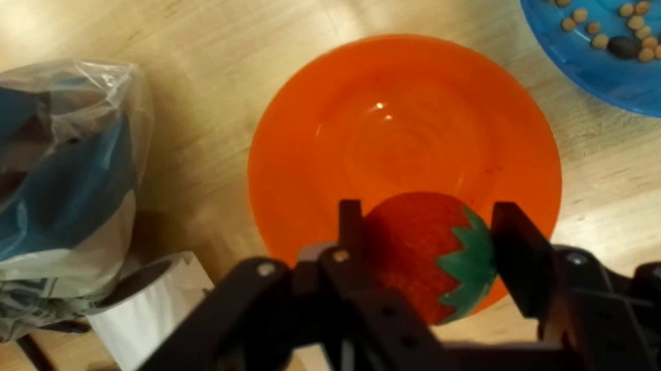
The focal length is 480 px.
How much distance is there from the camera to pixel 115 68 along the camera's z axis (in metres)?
0.214

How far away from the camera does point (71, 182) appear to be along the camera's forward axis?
0.187 meters

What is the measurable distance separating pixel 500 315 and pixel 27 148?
8.94 inches

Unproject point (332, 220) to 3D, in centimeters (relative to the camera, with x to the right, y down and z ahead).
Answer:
(0.1, 1.7, 23.6)

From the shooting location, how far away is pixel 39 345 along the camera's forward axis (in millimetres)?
324

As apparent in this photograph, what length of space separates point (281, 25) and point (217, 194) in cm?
9.5

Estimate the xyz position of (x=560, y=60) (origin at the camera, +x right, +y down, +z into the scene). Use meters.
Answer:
(0.079, -0.043, 0.162)

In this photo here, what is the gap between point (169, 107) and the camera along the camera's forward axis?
9.73 inches

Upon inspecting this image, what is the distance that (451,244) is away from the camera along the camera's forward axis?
144 mm

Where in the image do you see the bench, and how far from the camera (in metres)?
[220, 24], 0.228 metres

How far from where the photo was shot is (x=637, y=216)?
215 mm

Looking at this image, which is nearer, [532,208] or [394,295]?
[394,295]

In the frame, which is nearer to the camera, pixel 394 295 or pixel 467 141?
pixel 394 295

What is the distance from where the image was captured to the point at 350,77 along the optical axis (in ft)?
0.672

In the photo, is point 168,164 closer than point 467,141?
No

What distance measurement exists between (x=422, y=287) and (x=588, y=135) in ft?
0.398

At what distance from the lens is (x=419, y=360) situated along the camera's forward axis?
8.1 cm

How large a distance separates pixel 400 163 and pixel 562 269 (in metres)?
0.117

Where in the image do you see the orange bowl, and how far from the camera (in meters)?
(396,127), 0.223 meters
